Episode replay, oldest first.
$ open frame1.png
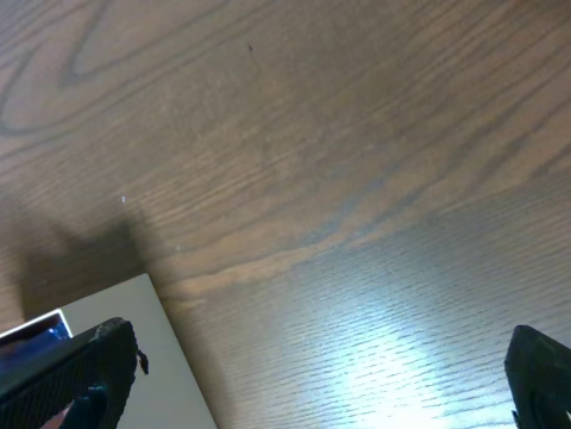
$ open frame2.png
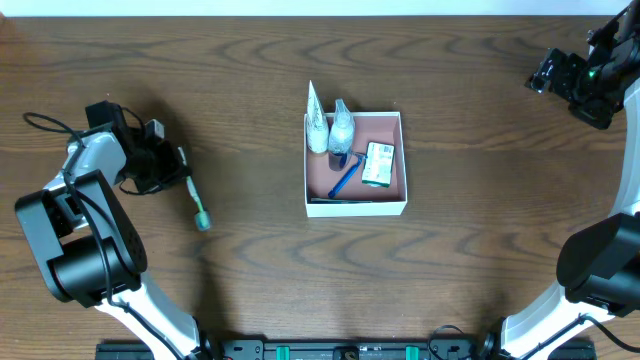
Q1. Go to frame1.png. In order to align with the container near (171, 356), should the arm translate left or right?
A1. left

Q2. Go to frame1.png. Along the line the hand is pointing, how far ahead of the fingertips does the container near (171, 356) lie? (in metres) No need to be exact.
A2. 0.20 m

